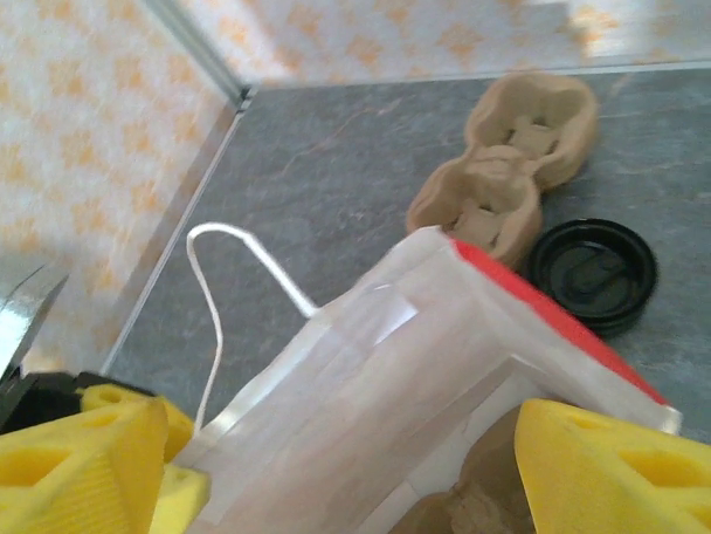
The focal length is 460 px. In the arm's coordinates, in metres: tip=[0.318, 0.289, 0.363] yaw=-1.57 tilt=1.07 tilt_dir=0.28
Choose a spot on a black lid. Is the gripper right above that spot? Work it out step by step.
Black lid: at (592, 265)
Where the gripper would land: (541, 500)
Offset right in the image ≈ 0.080 m
Offset up in the image ≈ 0.164 m
Image right, in the arm's axes = (cos(yaw), sin(yaw)) = (cos(-1.57), sin(-1.57)) = (0.001, -1.000)
Image up, in the arm's axes = (-sin(yaw), cos(yaw)) = (1.000, 0.001)
Move = offset right × image right + offset up × image up = 0.080 × (0.001, -1.000) + 0.164 × (1.000, 0.001) = (0.164, -0.080) m
New position = tip + move = (0.318, 0.289) + (0.164, -0.080) = (0.482, 0.209) m
Distance to move = √(0.164² + (-0.080)²) = 0.182 m
Lined up (within 0.02 m)? 0.182 ≥ 0.02, so no
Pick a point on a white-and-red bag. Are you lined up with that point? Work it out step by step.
White-and-red bag: at (361, 422)
Where the gripper would land: (541, 500)
Offset right in the image ≈ -0.080 m
Offset up in the image ≈ 0.038 m
Image right, in the arm's axes = (cos(yaw), sin(yaw)) = (cos(-1.57), sin(-1.57)) = (0.001, -1.000)
Image up, in the arm's axes = (-sin(yaw), cos(yaw)) = (1.000, 0.001)
Move = offset right × image right + offset up × image up = -0.080 × (0.001, -1.000) + 0.038 × (1.000, 0.001) = (0.038, 0.080) m
New position = tip + move = (0.318, 0.289) + (0.038, 0.080) = (0.356, 0.369) m
Distance to move = √(0.038² + 0.080²) = 0.089 m
Lined up (within 0.02 m)? 0.089 ≥ 0.02, so no
